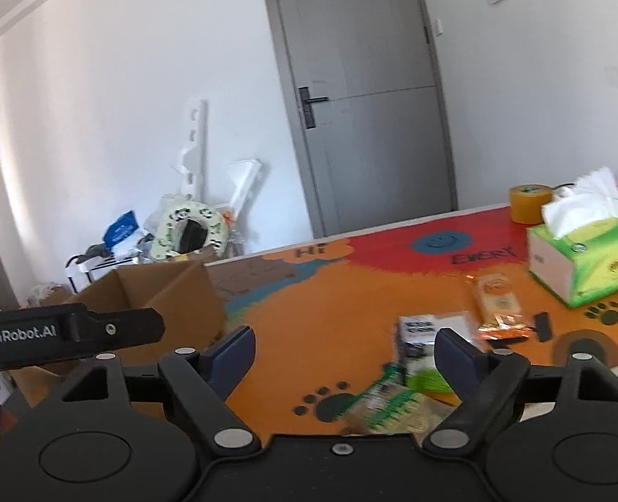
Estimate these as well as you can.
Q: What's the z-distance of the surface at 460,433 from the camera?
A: I'd say 6 centimeters.
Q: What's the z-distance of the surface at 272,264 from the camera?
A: I'd say 60 centimeters.
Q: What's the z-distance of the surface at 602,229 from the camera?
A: I'd say 29 centimeters.
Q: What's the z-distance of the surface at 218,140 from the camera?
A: I'd say 189 centimeters.
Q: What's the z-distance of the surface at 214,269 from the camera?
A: I'd say 64 centimeters.
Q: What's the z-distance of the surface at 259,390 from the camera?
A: I'd say 31 centimeters.
